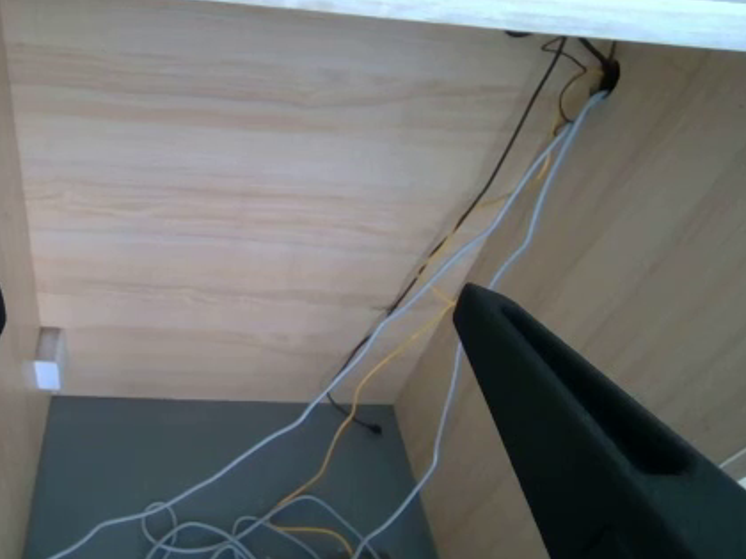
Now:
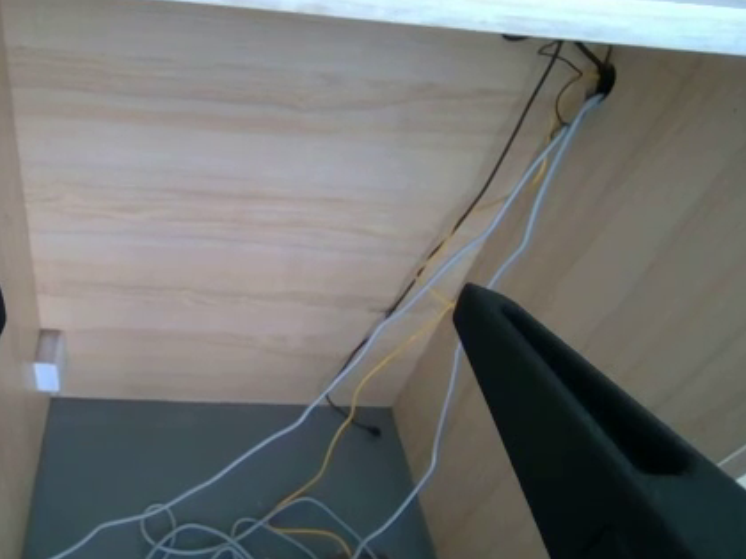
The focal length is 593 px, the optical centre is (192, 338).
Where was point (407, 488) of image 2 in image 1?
[409, 486]
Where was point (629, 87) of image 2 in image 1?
[634, 84]
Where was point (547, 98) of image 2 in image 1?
[551, 94]
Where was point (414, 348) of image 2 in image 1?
[416, 346]
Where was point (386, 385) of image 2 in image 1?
[387, 384]
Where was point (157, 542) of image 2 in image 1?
[158, 540]
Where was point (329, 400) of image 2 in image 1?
[330, 398]
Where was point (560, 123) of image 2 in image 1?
[563, 120]
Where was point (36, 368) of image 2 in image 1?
[36, 366]
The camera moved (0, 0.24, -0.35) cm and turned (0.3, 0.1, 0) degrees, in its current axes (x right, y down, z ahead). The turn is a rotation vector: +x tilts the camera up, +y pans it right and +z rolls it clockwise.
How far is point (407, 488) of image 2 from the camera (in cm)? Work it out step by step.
Same point in image 1: (409, 486)
Lens distortion: small
With the camera's turn undone = (409, 486) rotated by (-0.3, -0.1, 0) degrees = (408, 489)
Parallax in x = 408 - 407 = 1 px, too small to triangulate
Depth ≈ 119.5 cm
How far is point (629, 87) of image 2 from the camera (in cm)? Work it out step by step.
Same point in image 1: (634, 84)
Lens distortion: small
With the camera's turn undone = (634, 84) rotated by (-0.3, -0.1, 0) degrees = (631, 88)
Parallax in x = 631 - 629 = 2 px, too small to triangulate
Depth ≈ 73.1 cm
